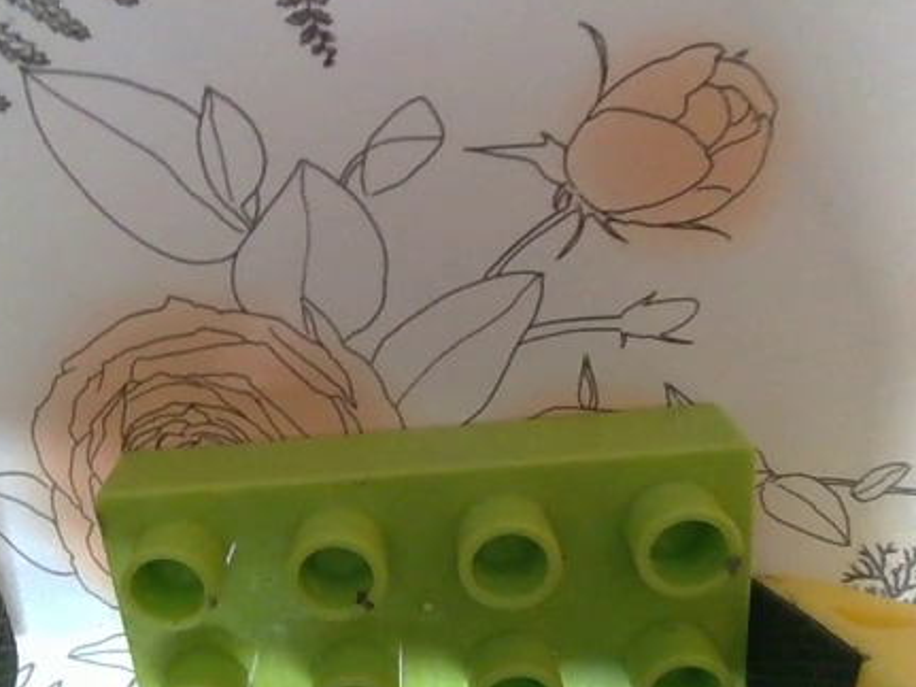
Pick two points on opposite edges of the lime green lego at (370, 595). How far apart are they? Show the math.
Physical span: about 6.3 cm
Edge pixels: (124, 616), (749, 563)
Apparent span = sqrt((749 - 124)^2 + (616 - 563)^2) = 627 px
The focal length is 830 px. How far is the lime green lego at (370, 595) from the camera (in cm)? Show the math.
Distance from the camera = focal length * physical span / apparent span = 830 * 6.3 / 627 = 8.3 cm
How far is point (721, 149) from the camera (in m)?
0.077
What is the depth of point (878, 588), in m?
0.091
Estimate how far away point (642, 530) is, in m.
0.078
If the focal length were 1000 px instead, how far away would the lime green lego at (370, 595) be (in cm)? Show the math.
Distance from the camera = focal length * physical span / apparent span = 1000 * 6.3 / 627 = 10.0 cm
